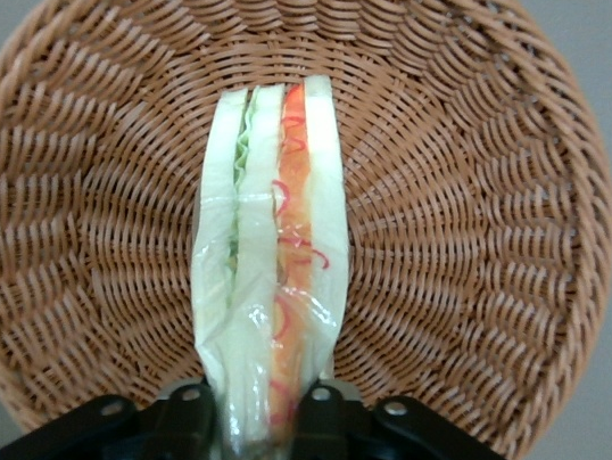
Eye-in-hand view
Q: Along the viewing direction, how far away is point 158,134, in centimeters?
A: Approximately 22.6 cm
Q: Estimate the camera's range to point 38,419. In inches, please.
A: Approximately 8.3 in
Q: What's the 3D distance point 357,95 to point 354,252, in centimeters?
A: Approximately 8.2 cm
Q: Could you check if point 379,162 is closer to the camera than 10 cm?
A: No
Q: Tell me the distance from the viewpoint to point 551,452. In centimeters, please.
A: Approximately 27.7 cm
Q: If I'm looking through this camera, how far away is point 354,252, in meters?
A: Approximately 0.239 m
